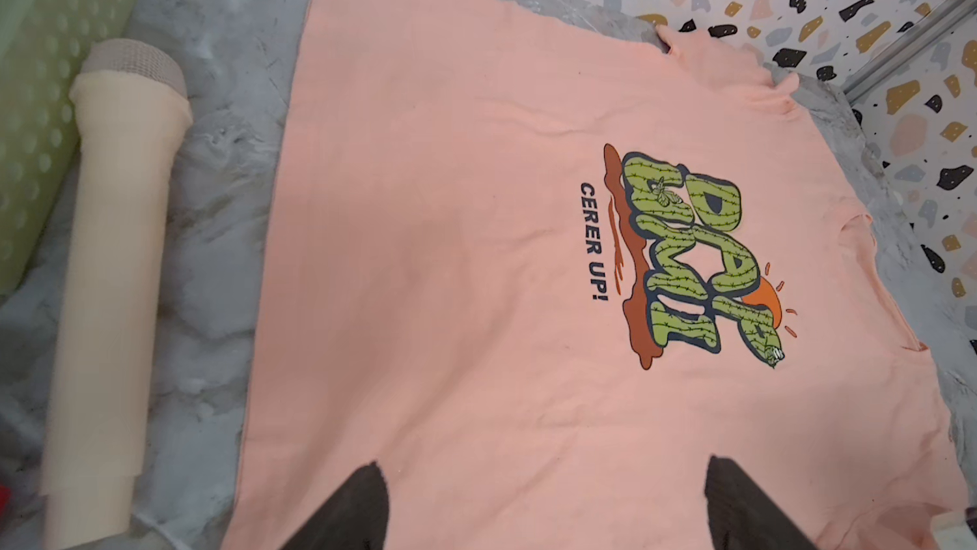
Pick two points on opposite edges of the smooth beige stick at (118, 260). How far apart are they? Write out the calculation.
Physical span: about 20.1 cm
Edges: (98, 537), (133, 73)
Span in pixels = sqrt((133 - 98)^2 + (537 - 73)^2) = 465 px
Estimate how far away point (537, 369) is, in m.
0.30
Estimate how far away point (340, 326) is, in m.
0.26
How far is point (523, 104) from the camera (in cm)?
40.6
